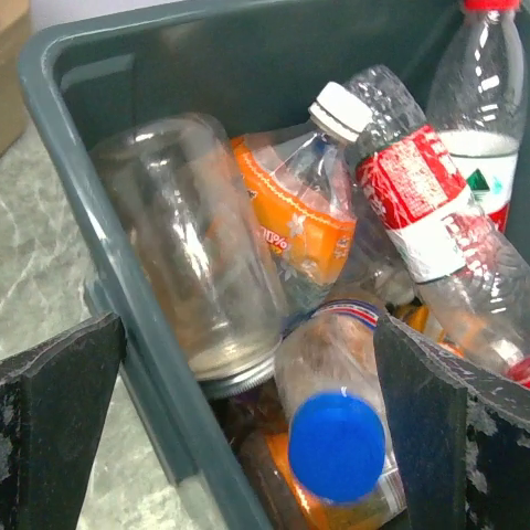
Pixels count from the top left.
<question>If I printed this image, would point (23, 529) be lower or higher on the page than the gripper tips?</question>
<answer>lower</answer>
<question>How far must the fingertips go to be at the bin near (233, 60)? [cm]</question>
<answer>approx. 14.1 cm</answer>
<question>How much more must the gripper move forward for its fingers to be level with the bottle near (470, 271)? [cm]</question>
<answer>approx. 8.6 cm</answer>
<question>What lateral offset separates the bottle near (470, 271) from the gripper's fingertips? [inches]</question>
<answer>right: 4.7 in</answer>
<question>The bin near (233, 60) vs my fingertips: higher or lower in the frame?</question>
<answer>higher</answer>
